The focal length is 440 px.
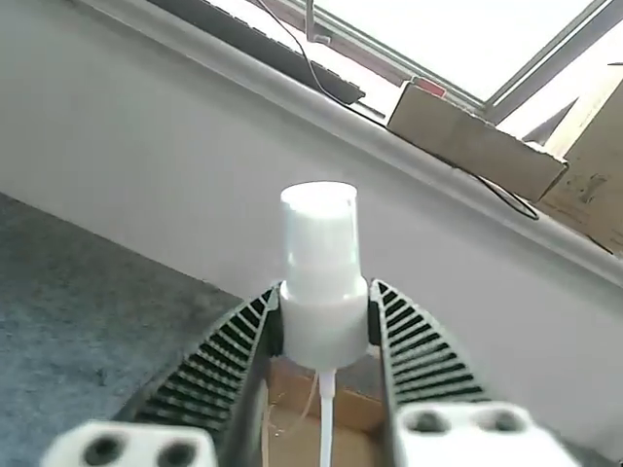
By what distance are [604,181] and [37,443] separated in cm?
59.7

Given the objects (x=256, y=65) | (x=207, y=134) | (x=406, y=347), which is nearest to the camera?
(x=406, y=347)

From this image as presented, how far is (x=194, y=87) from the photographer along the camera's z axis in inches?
18.54

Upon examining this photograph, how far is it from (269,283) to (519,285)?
316 millimetres

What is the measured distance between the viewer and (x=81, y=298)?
43.4 cm

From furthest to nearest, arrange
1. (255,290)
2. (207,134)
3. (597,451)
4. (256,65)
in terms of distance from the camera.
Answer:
(597,451), (255,290), (207,134), (256,65)

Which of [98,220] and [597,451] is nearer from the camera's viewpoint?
[98,220]

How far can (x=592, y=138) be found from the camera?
19.25 inches

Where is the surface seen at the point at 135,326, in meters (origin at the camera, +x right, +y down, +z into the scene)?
(-0.173, 0.091, 0.434)

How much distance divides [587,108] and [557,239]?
0.505 feet

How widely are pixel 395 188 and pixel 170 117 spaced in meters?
0.27

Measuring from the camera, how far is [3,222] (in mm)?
478

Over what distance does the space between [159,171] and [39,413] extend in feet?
0.91

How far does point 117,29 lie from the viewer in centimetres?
45.2

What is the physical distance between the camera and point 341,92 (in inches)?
18.48

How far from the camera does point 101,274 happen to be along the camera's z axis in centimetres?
47.8

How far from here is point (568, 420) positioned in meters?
0.64

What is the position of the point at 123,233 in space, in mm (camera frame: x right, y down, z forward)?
(-229, 0, 535)

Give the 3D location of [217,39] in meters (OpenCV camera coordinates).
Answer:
(-0.094, -0.194, 0.441)

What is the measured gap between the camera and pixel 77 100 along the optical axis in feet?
1.57

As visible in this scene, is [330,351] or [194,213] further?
[194,213]

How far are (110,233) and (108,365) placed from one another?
0.20 metres
